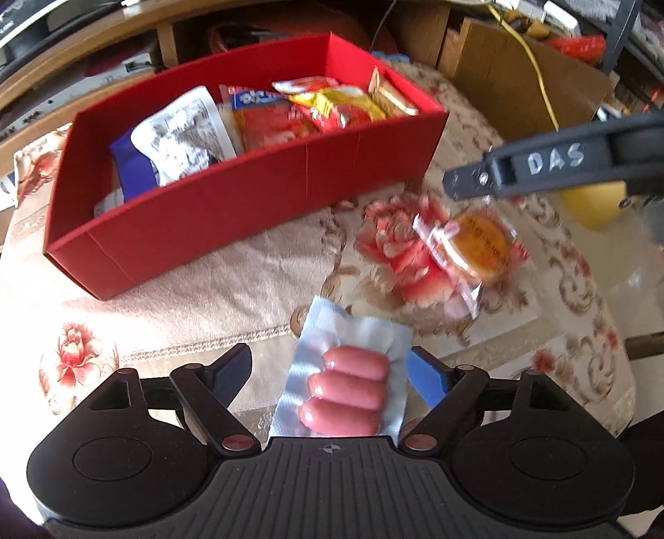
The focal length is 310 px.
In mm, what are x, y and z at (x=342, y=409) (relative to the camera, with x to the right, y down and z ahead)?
(5, 63, 141)

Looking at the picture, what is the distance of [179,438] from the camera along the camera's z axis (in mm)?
57

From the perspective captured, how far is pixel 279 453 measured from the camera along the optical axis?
2.24 inches

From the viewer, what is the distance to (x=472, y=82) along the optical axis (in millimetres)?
381

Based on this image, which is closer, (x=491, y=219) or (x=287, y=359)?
(x=287, y=359)

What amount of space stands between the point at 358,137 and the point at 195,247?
12.6 cm

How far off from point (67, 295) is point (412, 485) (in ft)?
0.837

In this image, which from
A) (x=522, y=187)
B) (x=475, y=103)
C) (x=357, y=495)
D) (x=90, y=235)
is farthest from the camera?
(x=475, y=103)

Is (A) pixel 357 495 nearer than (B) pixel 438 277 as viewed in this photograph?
Yes

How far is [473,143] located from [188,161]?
27.1cm

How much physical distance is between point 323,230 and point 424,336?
0.100 metres

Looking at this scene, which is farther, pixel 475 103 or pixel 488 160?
pixel 475 103

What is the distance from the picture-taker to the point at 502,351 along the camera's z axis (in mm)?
185

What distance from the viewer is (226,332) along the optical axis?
17.9cm

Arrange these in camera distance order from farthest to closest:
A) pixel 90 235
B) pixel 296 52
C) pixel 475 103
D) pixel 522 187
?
pixel 475 103 → pixel 296 52 → pixel 90 235 → pixel 522 187

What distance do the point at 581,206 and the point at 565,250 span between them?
571mm

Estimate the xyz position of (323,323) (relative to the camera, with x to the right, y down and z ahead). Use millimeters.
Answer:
(-4, 25, 173)

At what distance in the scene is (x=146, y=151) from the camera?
0.580 feet

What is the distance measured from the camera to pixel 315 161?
0.179m

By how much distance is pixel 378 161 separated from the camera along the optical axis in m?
0.207

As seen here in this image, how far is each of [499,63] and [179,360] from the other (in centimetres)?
55.5

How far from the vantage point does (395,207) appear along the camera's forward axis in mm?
232

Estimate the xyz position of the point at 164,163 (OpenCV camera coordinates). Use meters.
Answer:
(-0.109, -0.075, 0.171)
